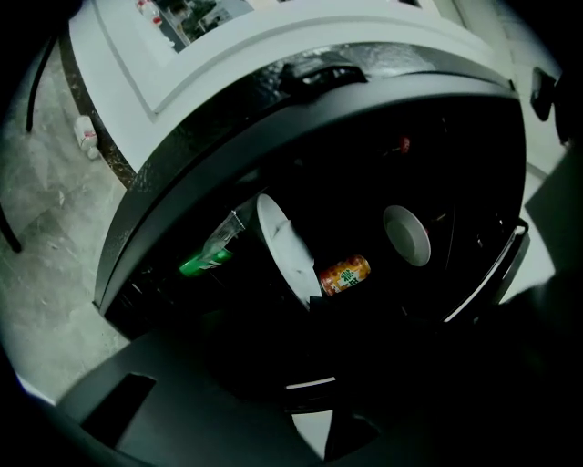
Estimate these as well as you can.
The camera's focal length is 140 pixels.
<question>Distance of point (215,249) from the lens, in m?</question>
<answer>Looks like 0.115 meters.</answer>
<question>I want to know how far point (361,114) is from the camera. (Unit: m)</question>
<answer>Looks like 0.041 meters.</answer>
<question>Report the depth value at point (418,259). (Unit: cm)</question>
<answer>It's 22.7 centimeters away.</answer>
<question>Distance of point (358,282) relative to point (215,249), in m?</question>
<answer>approx 0.286 meters</answer>
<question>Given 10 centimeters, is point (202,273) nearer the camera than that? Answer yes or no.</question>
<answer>no</answer>
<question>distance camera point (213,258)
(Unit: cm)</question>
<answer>19.5 centimeters.</answer>
